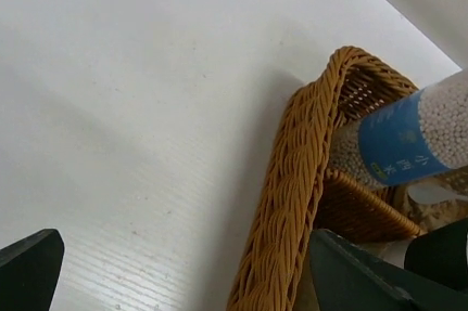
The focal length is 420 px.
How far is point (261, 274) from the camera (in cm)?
26.6
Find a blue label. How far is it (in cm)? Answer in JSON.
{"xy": [396, 154], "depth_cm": 29.1}
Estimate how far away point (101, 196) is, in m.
0.260
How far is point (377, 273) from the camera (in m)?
0.098
